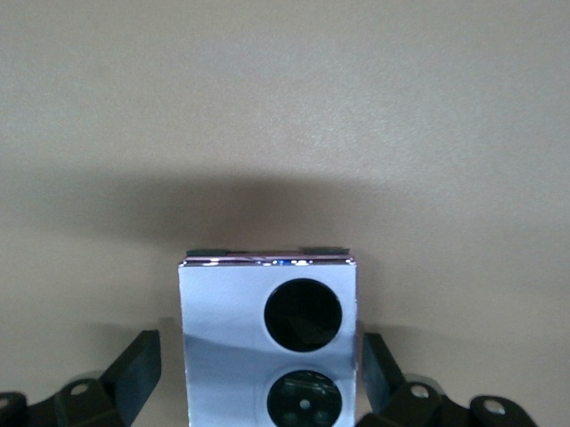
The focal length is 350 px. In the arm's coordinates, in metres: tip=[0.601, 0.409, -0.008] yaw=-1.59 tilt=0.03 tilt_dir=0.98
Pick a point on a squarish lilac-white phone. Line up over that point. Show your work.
Squarish lilac-white phone: pixel (267, 347)
Where the gripper would land: (264, 340)
Gap right in the image ≈ 0.003 m
Gap up in the image ≈ 0.007 m, ignoring height (the point only appears below the landing spot because of the viewpoint)
Image right, in the arm's axes = (cos(yaw), sin(yaw)) = (cos(-1.59), sin(-1.59)) = (-0.019, -1.000)
Image up, in the arm's axes = (-sin(yaw), cos(yaw)) = (1.000, -0.019)
Move = gap right × image right + gap up × image up = 0.003 × (-0.019, -1.000) + 0.007 × (1.000, -0.019) = (0.007, -0.003) m
Target = tip + move = (0.601, 0.409) + (0.007, -0.003) = (0.608, 0.406) m
Length of the move = √(0.007² + (-0.003)²) = 0.008 m
Lined up before moving (within 0.02 m)? 0.008 < 0.02, so yes
